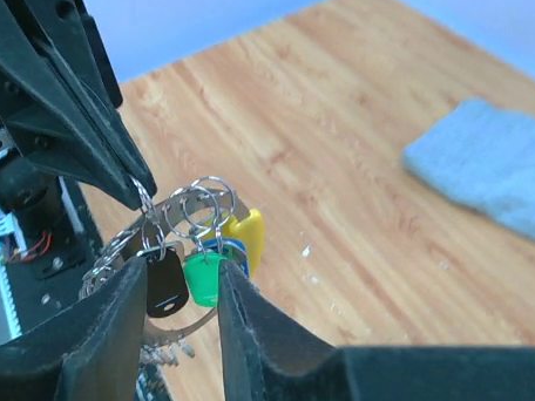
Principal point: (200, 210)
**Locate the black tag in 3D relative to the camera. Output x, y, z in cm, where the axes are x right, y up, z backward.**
(-1.5, -3.1, -19.4)

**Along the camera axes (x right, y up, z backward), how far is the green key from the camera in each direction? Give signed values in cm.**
(0.0, -2.4, -19.7)

